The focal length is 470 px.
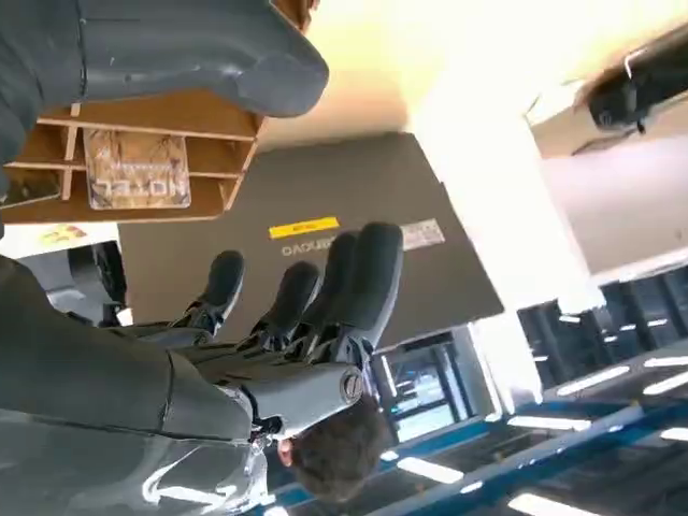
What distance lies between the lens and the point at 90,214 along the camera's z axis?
9.66 inches

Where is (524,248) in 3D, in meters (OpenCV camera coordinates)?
(0.258, -0.013, 0.683)

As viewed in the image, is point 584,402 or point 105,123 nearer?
point 105,123

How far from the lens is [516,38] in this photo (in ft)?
1.504

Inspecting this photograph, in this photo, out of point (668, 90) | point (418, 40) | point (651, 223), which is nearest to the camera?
point (418, 40)

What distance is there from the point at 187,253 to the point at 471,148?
45.8cm

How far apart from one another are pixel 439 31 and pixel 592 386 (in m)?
6.227

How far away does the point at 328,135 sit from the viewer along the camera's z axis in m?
0.535

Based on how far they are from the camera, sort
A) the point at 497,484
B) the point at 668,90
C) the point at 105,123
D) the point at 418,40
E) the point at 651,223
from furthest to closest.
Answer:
1. the point at 497,484
2. the point at 651,223
3. the point at 668,90
4. the point at 418,40
5. the point at 105,123

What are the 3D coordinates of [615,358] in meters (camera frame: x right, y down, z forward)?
(3.270, 1.217, 5.747)

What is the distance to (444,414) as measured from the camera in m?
5.542

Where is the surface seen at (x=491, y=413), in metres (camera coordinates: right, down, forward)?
(1.755, 1.859, 5.622)

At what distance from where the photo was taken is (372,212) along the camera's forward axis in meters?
0.509

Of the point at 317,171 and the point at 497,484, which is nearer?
the point at 317,171

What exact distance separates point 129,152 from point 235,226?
0.746ft

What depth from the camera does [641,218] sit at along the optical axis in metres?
0.920

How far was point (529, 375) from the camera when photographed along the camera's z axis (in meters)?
5.743

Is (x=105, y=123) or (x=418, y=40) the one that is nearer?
(x=105, y=123)

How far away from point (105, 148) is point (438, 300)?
34.2cm

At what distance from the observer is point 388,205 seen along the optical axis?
1.702 feet

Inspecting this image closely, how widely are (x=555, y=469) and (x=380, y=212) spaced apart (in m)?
5.237

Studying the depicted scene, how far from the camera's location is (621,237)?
88.6cm

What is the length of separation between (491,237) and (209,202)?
0.553m
